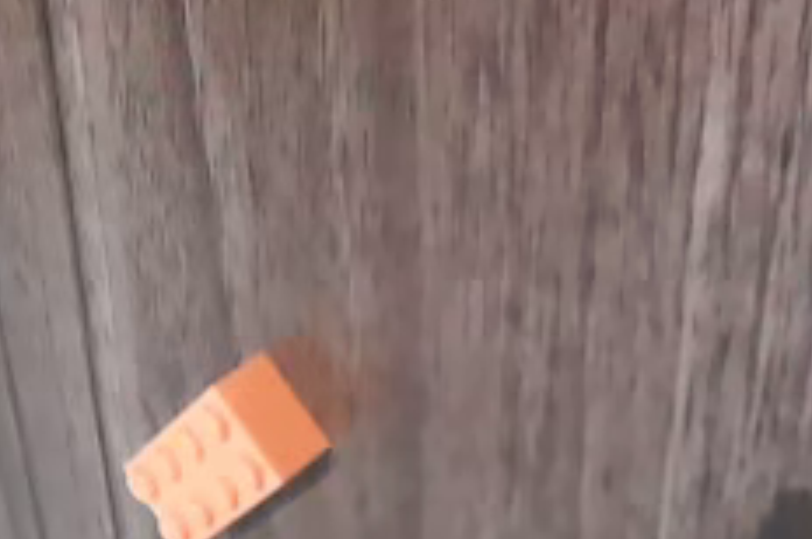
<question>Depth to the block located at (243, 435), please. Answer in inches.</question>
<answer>About 6.7 inches from the camera.</answer>
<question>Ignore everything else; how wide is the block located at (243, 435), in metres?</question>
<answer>Around 0.017 metres, I'd say.</answer>
